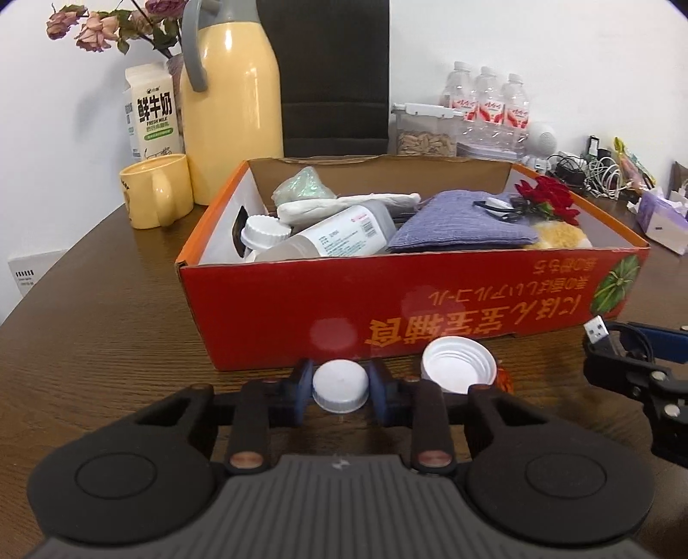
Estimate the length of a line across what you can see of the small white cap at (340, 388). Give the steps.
Real span ≈ 2.6 cm
Opposite edges: (340, 359), (340, 414)
Apparent span = 414 - 359 = 55 px
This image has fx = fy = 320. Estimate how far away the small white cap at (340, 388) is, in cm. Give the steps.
Distance from the camera = focal length * real span / apparent span = 320 * 2.6 / 55 = 15.1 cm
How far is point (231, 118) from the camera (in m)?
0.337
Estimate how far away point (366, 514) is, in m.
0.045
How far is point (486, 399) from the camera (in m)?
0.084
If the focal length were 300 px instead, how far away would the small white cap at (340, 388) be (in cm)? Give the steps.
Distance from the camera = focal length * real span / apparent span = 300 * 2.6 / 55 = 14.2 cm
